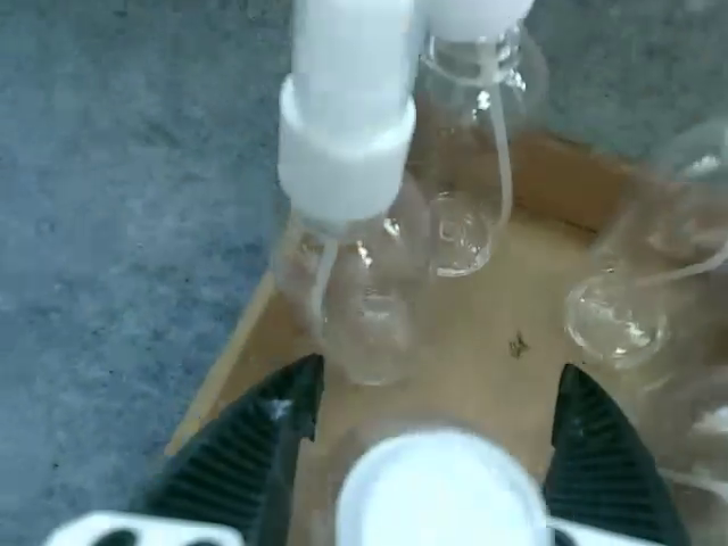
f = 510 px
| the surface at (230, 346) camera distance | 0.156 m |
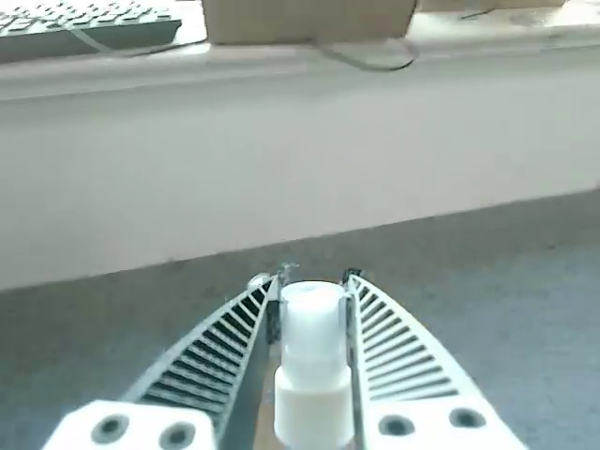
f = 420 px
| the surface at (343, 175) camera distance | 0.537 m |
